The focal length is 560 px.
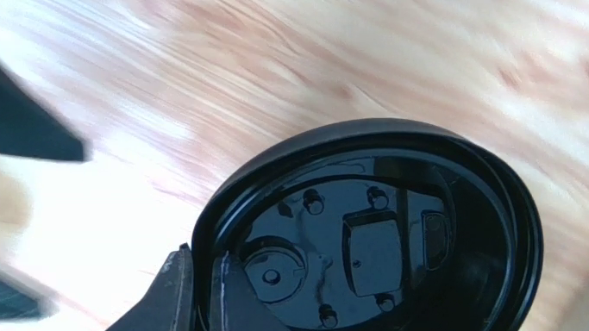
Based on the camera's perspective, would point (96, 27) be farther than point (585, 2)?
Yes

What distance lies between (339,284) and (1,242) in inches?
14.58

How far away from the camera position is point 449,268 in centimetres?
16.0

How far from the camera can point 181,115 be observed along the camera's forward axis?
392 millimetres

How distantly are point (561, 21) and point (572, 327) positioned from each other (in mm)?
185

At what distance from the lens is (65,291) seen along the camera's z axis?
1.383 feet

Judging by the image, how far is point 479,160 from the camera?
140 mm

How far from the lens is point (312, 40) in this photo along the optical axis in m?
0.375

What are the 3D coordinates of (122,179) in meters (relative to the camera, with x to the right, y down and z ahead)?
(-0.129, 0.010, 0.403)

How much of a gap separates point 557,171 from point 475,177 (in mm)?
254

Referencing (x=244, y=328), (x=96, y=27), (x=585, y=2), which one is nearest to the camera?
(x=244, y=328)

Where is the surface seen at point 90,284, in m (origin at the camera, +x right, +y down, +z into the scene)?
(-0.161, 0.094, 0.418)

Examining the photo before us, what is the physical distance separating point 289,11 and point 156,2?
9.2 cm

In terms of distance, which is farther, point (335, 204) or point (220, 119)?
point (220, 119)

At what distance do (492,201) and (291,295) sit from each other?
5.5cm

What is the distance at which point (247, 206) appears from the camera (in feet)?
0.436

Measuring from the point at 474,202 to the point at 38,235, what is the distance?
0.370 m

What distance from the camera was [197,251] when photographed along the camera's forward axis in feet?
0.440

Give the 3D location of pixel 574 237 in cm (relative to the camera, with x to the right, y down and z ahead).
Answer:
(17.0, 4.6, 37.4)

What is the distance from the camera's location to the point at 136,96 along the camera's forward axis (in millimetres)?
393

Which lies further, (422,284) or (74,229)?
(74,229)

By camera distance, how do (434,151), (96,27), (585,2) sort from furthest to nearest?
(96,27)
(585,2)
(434,151)

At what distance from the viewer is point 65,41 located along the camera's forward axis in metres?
0.394
